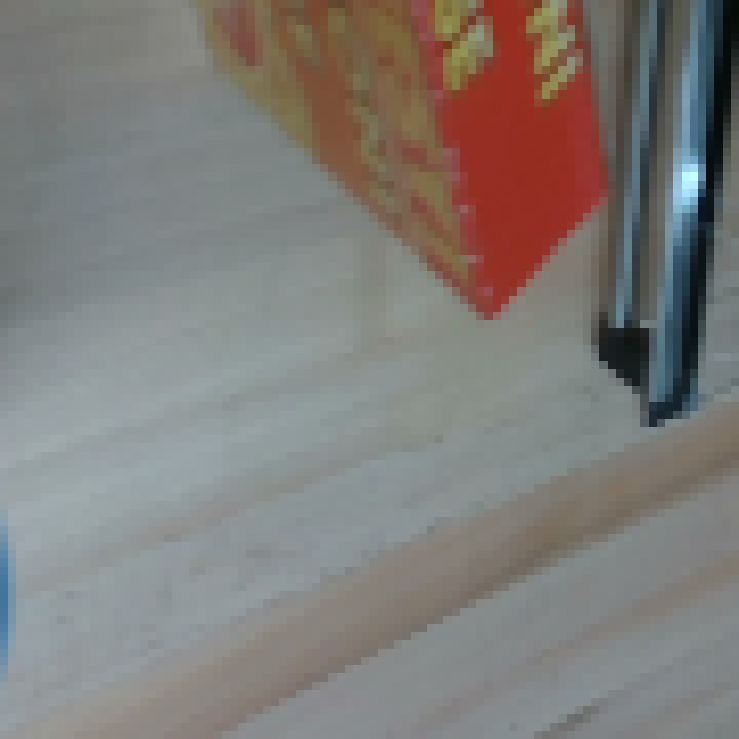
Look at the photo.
What depth would a depth sensor at the camera report for the spot at pixel x=192, y=381 (mm)? Answer in JSON.
Answer:
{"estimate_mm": 362}
What depth would a depth sensor at the camera report for the spot at pixel x=160, y=365 (mm)? Answer in JSON.
Answer:
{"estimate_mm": 354}
What depth would a depth sensor at the camera report for the spot at pixel x=726, y=414 (mm)? Answer in JSON.
Answer:
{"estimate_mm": 517}
What depth would a depth sensor at the camera report for the spot at pixel x=685, y=324 (mm)? Answer in JSON.
Answer:
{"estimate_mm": 429}
What depth would a depth sensor at the camera report for the spot at pixel x=225, y=726 (mm)? Answer in JSON.
Answer:
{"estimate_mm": 413}
What depth would a depth sensor at the camera report for the spot at pixel x=504, y=669 (mm)? Answer in JSON.
Answer:
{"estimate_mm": 488}
depth from camera for the spot at pixel x=36, y=357
I need it in mm. Answer in JSON.
Answer:
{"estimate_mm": 333}
Next, the distance between the spot at pixel x=36, y=357 and the spot at pixel x=160, y=365. I need it in mm. Answer in JSON.
Answer:
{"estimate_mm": 41}
